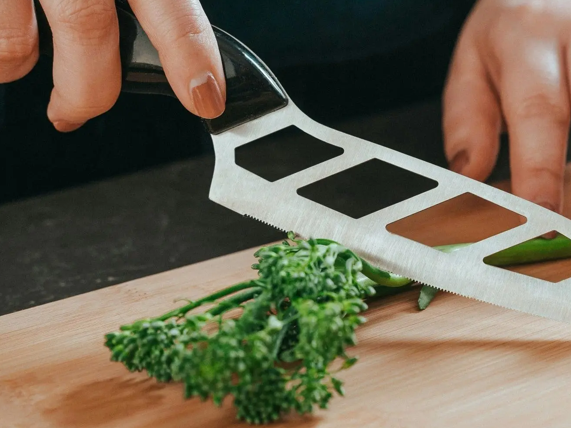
Now find how far the green broccoli stem at 530,253 is from the green broccoli floret at 260,333. Report lengths in cm.
12.5
Which sits in front relative to the camera, the green broccoli floret at 260,333 or point 525,184?
green broccoli floret at 260,333
What depth would a depth sensor at the camera report for the green broccoli stem at 530,253 (cm)?
52.8
how far is point 291,394 from point 525,184 in real life
Report lengths in cm.
14.7
In this picture, how far from the camera is point 250,190 (cm)?
49.8
Please compare point 201,211 and point 291,394 and say which is nearer to the camera.
point 291,394
In three-dimensional space, how far apart are point 250,190 and point 201,211 (cm)?
10.1
